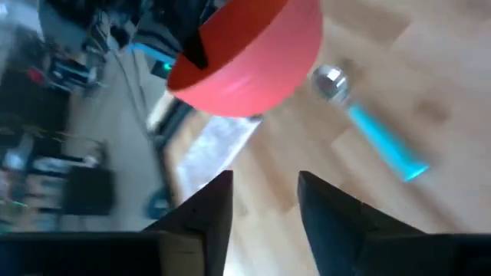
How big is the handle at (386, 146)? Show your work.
True span ≈ 11.6 cm
Edge pixels: (347, 112), (418, 175)
Apparent span = √((418 - 347)² + (175 - 112)²) = 95 px
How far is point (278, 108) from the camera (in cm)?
43.1
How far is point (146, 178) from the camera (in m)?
2.752
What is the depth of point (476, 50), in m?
0.252
